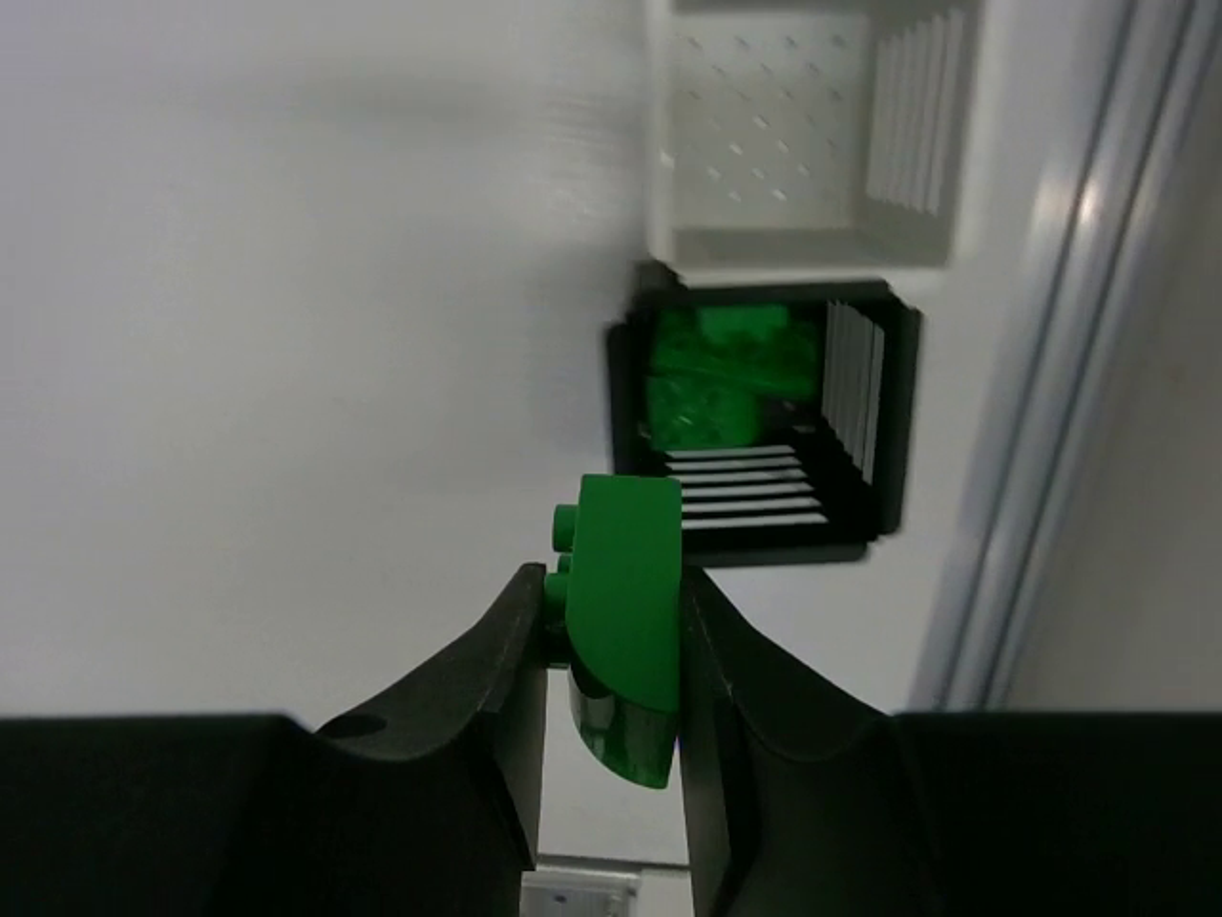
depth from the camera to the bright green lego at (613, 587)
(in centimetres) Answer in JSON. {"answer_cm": 12.6}
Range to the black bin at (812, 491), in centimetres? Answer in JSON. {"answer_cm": 26.2}
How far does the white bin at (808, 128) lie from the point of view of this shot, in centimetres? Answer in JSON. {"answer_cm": 27.7}
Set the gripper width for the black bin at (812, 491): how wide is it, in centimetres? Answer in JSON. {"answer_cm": 8.5}
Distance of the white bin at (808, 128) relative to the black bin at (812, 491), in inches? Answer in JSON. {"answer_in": 5.3}
